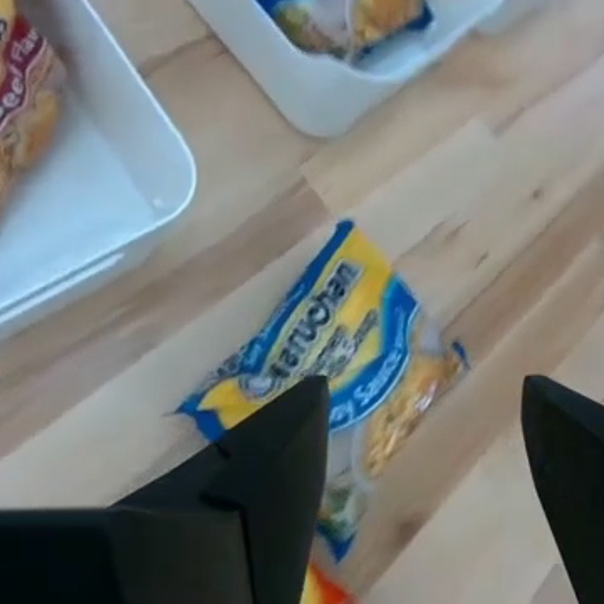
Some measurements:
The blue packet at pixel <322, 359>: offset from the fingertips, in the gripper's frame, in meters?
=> The fingertips will meet the blue packet at pixel <322, 359> after a gripper-frame move of 0.037m left, 0.062m down and 0.151m forward.
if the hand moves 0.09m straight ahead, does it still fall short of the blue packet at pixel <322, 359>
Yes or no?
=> Yes
